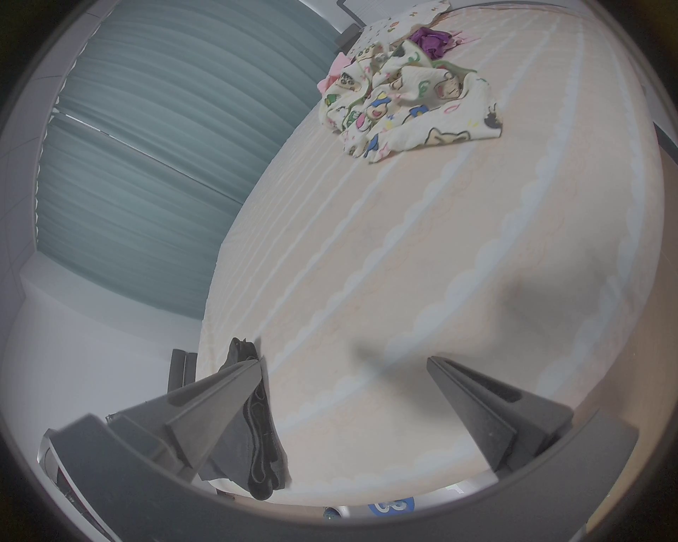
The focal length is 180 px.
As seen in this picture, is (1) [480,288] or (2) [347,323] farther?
(2) [347,323]

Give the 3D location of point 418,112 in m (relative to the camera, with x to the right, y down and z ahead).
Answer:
(0.094, -0.188, 0.162)

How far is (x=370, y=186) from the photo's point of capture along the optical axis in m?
0.208

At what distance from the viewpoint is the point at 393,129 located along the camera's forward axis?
0.586 ft

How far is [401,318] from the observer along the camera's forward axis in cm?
12.6

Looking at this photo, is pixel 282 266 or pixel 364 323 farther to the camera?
pixel 282 266

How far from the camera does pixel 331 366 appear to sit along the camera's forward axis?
15.2cm

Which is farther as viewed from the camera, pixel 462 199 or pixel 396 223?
pixel 396 223

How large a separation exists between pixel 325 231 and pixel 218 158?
155.7cm

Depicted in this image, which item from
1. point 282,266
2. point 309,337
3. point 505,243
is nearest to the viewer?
point 505,243

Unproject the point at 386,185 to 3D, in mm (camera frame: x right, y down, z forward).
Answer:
(54, -96, 189)

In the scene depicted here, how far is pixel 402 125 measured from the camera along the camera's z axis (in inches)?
6.61

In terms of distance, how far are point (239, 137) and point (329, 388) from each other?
1692 millimetres

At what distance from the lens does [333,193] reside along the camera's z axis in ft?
0.867

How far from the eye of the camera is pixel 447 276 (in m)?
0.113

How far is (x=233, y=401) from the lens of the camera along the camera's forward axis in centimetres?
6.2

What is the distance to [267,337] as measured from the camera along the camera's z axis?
0.250 m

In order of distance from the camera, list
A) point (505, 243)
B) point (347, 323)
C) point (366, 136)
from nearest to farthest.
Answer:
point (505, 243), point (347, 323), point (366, 136)

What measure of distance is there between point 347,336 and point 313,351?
4.7 cm

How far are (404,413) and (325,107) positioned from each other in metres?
0.462

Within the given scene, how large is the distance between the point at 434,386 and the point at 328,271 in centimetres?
14.9

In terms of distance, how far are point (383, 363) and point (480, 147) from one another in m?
0.201

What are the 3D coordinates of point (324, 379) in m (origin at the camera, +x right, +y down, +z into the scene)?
(-0.013, 0.098, 0.151)
